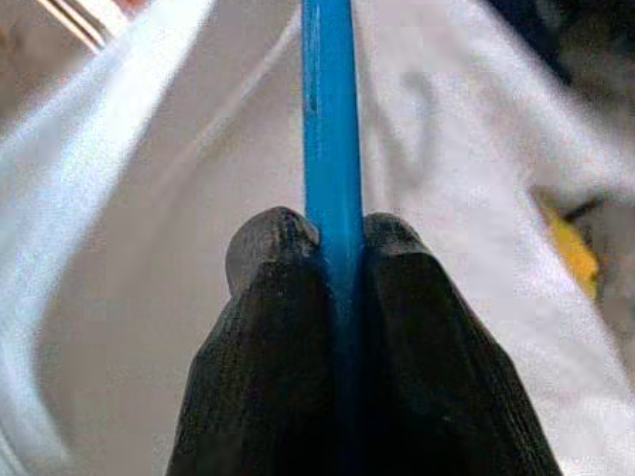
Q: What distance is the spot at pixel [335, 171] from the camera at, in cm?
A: 9.5 cm
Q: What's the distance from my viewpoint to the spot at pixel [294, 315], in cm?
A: 6.6 cm
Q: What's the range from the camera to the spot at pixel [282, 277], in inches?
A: 2.8 in
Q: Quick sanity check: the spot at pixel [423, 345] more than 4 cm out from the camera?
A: yep
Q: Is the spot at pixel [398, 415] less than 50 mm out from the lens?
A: nope
